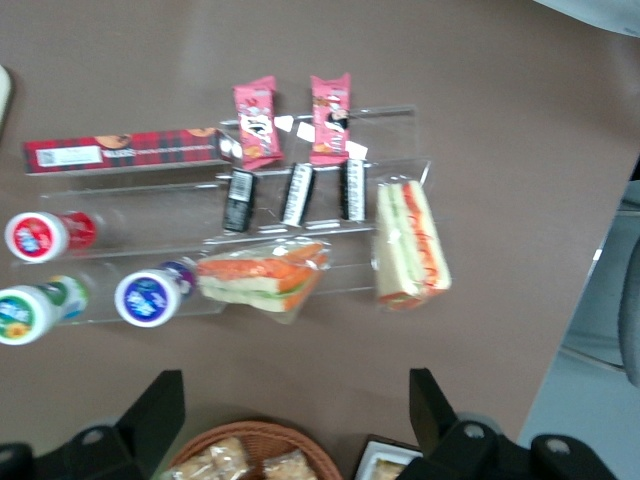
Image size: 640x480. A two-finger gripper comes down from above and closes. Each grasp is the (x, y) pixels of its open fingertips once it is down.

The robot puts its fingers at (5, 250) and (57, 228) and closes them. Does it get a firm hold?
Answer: No

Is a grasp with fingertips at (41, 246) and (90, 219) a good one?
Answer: No

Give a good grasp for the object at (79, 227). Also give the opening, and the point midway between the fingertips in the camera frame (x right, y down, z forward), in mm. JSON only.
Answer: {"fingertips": [[45, 203], [57, 267]], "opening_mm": 76, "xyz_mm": [-320, -5, 447]}

